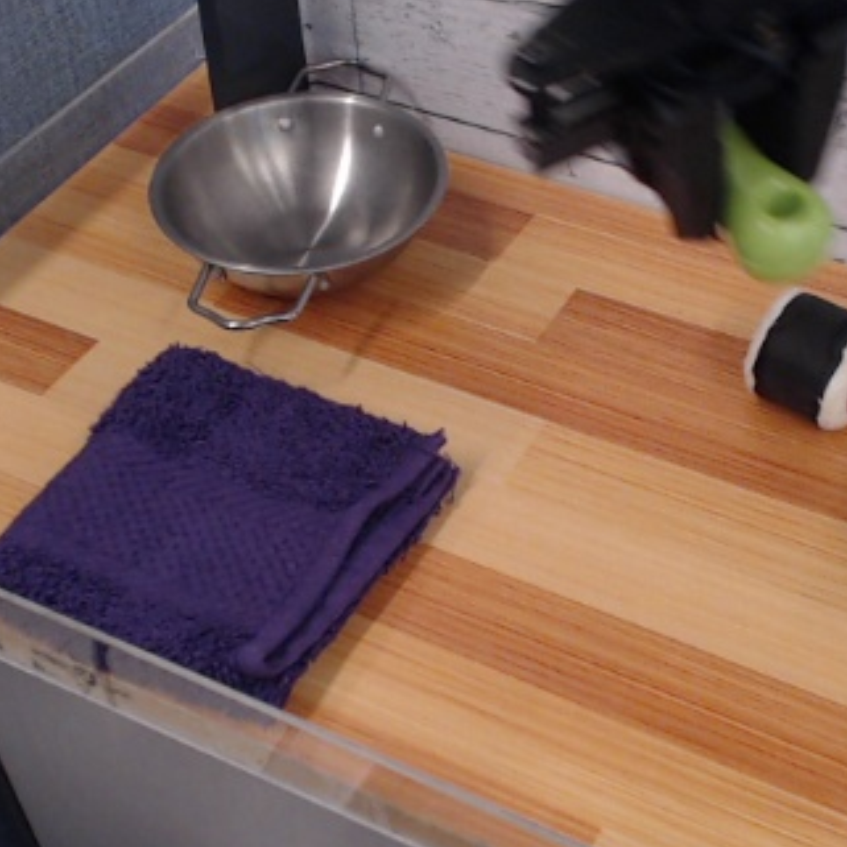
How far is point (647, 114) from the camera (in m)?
0.341
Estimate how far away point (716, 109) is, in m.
0.341
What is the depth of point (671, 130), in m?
0.339
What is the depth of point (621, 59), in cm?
32.4
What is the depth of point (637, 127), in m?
0.349
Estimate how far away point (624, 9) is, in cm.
33.0
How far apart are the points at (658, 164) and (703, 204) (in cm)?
2.2
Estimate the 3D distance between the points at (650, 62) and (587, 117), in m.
0.017
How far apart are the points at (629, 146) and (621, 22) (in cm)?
5.0
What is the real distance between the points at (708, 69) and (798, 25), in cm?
2.2
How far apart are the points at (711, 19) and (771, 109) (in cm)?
5.5
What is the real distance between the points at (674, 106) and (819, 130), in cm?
4.7
